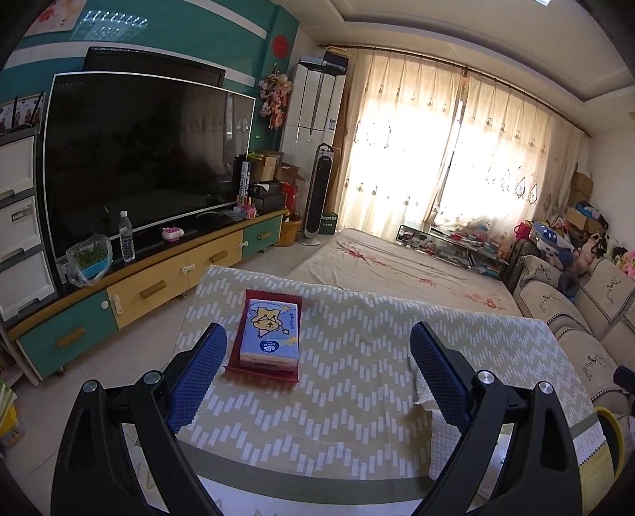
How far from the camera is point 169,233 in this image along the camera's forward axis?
43.71 inches

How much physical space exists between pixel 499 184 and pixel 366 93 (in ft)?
5.842

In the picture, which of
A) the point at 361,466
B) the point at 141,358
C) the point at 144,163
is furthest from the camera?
the point at 144,163

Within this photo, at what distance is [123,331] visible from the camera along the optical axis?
0.934 m

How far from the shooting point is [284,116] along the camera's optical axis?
2.061 meters

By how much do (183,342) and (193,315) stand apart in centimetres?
3.9

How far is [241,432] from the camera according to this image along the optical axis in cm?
15.0

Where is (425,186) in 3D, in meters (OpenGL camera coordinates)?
(1.166, 0.776, -2.412)

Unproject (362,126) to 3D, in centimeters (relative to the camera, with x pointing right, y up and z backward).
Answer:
(49.8, 146.0, -243.9)

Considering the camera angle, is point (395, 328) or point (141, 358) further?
point (141, 358)

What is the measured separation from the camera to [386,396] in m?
0.207

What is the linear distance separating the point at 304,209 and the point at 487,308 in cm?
184.3

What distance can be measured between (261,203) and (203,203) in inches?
17.33

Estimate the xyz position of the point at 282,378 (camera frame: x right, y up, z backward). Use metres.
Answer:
(-0.031, -0.108, -0.202)

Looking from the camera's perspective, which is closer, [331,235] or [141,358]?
[141,358]

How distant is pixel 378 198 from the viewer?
263.0 cm

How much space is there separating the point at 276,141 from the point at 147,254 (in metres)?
1.772

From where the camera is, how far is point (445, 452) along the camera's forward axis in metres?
0.148

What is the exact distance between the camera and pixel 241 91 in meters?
1.673

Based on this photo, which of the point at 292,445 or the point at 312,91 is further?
the point at 312,91

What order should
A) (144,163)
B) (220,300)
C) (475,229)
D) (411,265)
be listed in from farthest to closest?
(475,229)
(411,265)
(144,163)
(220,300)

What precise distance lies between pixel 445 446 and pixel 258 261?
69.75 inches

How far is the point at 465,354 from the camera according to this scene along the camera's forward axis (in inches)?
10.62
